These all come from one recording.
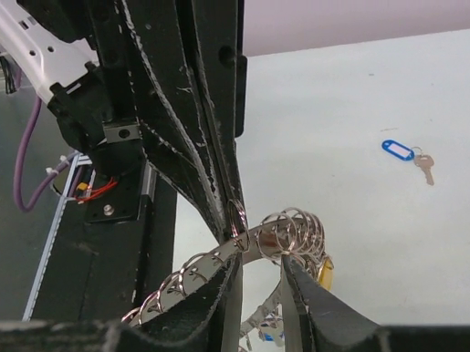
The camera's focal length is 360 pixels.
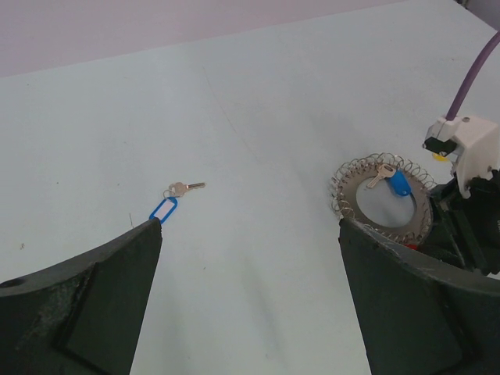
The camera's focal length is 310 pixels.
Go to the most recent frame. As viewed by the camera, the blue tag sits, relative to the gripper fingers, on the left.
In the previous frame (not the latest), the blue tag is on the right.
